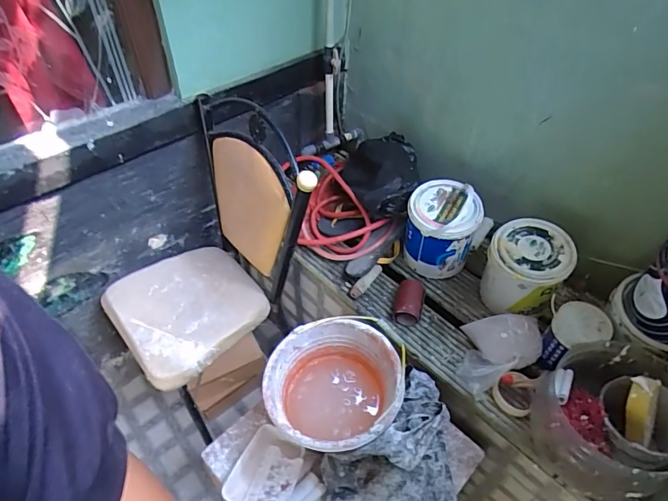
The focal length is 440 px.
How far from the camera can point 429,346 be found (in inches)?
41.85

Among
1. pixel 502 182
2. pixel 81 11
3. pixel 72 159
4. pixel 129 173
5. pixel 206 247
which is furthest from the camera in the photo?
pixel 206 247

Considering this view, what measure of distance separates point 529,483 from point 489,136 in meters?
0.806

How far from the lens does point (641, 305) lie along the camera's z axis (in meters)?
0.827

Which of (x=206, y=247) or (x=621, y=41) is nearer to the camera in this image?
(x=621, y=41)

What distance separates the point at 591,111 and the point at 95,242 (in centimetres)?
118.6

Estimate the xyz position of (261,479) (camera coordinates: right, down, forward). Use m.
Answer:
(-0.150, 0.474, 0.917)

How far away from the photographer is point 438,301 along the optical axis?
1.148 m

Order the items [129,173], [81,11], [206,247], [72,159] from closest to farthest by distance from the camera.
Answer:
[81,11], [72,159], [129,173], [206,247]

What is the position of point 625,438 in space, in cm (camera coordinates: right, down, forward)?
(50.1, 32.4, 76.3)

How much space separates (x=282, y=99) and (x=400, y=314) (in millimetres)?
665

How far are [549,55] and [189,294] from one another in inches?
41.25

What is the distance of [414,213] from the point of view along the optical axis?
1.081 meters

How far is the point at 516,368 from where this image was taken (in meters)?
0.984

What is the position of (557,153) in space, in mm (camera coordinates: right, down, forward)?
(515, -225, 1024)

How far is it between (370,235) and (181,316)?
530 mm

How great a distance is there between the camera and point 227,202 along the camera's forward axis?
1.174 metres

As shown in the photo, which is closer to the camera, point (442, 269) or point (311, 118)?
point (442, 269)

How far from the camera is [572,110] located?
0.969 metres

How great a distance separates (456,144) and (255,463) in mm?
920

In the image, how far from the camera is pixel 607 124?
94.6 cm

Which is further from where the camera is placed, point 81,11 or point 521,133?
point 521,133

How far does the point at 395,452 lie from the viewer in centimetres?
79.8
